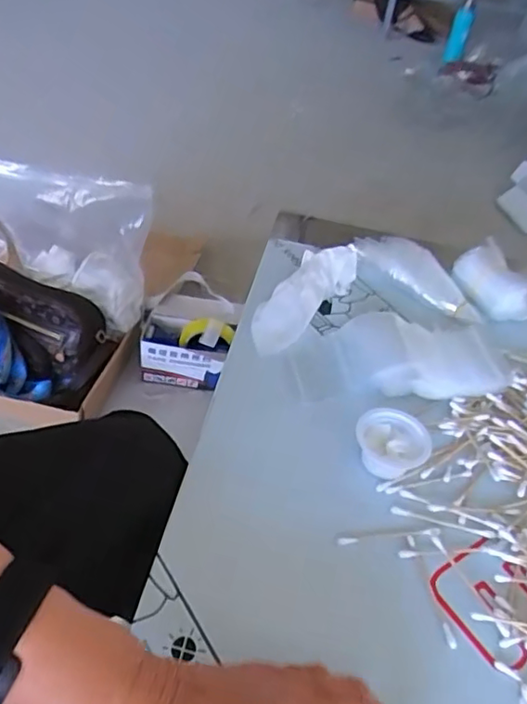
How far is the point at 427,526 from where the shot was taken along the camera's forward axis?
1.348 ft

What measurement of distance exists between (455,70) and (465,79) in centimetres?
14.0

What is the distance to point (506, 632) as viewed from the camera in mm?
359

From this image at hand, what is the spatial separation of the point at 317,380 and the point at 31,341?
644mm

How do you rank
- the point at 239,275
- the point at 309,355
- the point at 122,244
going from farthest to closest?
the point at 239,275 > the point at 122,244 > the point at 309,355

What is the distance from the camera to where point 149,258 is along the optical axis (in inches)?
53.88

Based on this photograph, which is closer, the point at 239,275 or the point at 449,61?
the point at 239,275

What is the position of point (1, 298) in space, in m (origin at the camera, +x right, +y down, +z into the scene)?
(-0.437, -0.089, 0.988)

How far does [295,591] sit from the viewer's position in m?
0.391

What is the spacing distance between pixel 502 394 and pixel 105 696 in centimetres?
38.0

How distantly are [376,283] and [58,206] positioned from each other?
23.29 inches

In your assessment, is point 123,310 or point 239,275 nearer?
point 123,310

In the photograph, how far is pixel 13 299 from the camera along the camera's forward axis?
0.983 meters

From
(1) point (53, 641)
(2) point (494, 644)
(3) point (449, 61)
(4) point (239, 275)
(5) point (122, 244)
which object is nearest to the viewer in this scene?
(1) point (53, 641)

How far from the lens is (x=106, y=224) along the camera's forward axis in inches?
37.29

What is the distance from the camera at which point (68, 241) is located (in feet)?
3.303

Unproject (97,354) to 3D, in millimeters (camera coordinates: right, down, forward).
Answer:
(-292, 4, 1045)

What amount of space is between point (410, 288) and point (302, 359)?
0.149 metres

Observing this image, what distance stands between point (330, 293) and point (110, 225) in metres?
0.501

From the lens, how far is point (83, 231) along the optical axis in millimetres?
976

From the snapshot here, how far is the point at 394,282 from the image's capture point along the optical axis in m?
0.598

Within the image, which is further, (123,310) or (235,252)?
(235,252)

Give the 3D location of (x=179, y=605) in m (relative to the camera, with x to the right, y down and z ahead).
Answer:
(-0.051, 0.153, 0.357)
